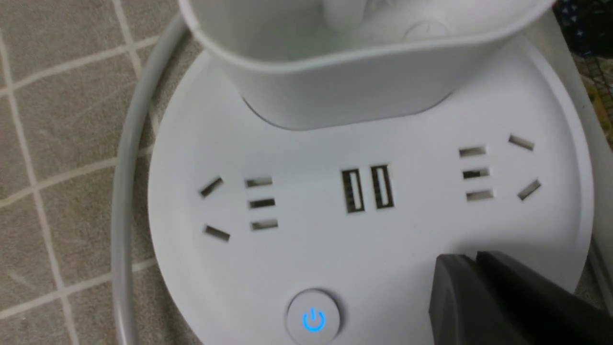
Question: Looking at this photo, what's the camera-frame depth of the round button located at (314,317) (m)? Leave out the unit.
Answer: 0.122

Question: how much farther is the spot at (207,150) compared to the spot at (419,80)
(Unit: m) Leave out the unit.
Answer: 0.037

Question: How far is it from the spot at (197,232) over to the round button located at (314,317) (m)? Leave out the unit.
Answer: 0.042

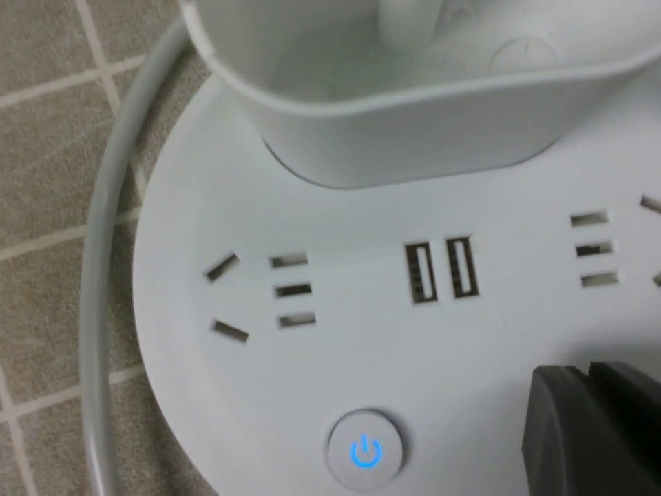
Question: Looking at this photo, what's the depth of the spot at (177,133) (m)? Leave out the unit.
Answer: 0.136

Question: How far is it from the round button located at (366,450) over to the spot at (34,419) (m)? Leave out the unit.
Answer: 0.089

